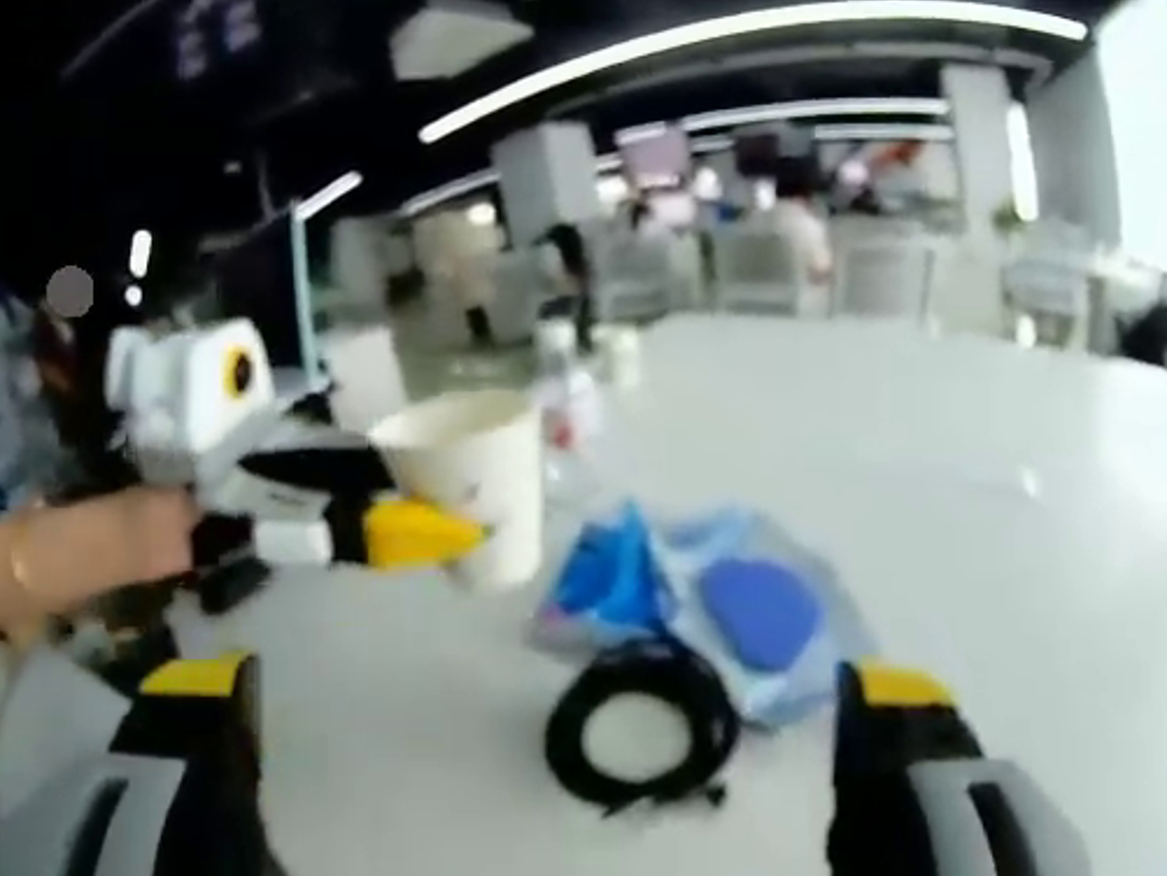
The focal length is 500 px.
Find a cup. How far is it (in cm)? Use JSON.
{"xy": [462, 453], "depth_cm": 19.7}
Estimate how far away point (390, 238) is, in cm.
542.6
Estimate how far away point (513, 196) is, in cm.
527.0
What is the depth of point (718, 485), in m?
0.47
